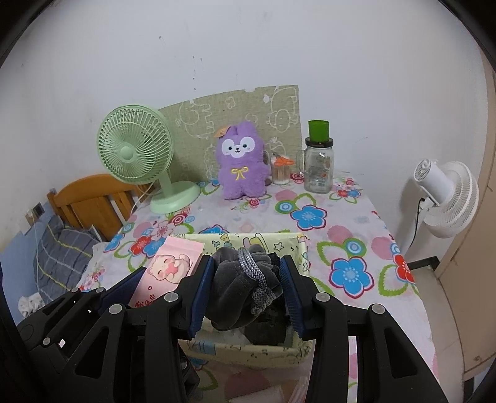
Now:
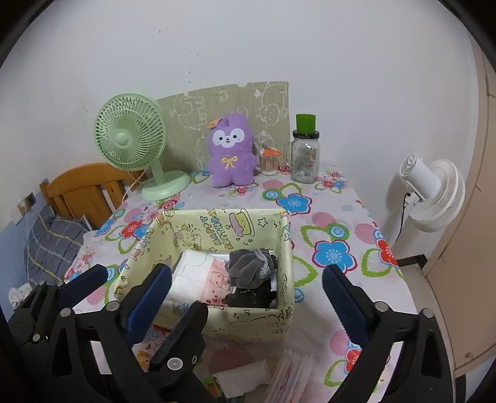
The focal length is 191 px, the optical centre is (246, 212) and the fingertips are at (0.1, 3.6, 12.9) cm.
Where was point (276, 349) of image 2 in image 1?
[291, 374]
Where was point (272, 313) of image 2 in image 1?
[290, 353]
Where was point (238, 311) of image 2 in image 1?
[256, 351]
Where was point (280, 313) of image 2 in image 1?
[298, 352]
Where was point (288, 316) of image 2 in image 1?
[306, 354]
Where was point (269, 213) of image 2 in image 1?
[285, 237]
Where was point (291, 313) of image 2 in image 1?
[309, 351]
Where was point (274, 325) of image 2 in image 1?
[291, 360]
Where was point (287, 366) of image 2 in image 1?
[302, 395]
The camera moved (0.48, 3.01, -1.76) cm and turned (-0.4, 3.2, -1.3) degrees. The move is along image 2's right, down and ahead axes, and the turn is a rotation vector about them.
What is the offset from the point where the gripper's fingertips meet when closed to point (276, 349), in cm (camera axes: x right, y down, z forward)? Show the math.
Same point in image 1: (291, 374)
Lens distortion: too large to triangulate
Depth ≈ 18.9 cm
Right of the camera ≈ 3.6 cm
Down from the camera ≈ 16.8 cm
Offset = (right, down, depth) − fingertips = (3.6, 16.8, 18.9) − (0.1, 3.6, 12.9) = (3.5, 13.2, 6.0) cm
Between the fingers? no
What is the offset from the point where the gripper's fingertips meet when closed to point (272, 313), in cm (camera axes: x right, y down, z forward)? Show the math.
Same point in image 1: (290, 353)
Lens distortion: too large to triangulate
Depth ≈ 14.2 cm
Right of the camera ≈ 2.1 cm
Down from the camera ≈ 8.4 cm
Offset = (right, down, depth) − fingertips = (2.1, 8.4, 14.2) − (0.1, 3.6, 12.9) = (2.0, 4.8, 1.3) cm
Between the fingers? no
